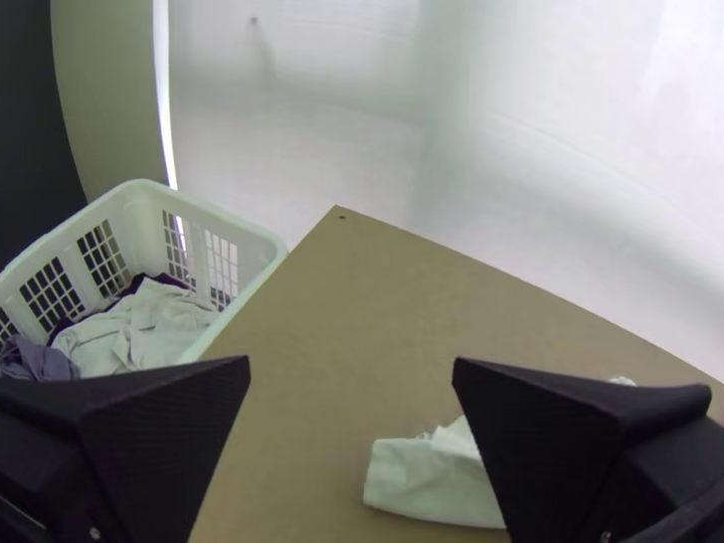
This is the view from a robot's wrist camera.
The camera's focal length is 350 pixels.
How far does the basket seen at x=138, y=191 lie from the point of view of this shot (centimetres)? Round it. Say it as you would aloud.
Fifty-five centimetres.
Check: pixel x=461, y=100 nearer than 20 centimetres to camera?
No.
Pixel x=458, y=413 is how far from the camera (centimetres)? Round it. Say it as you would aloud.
Thirty-three centimetres.
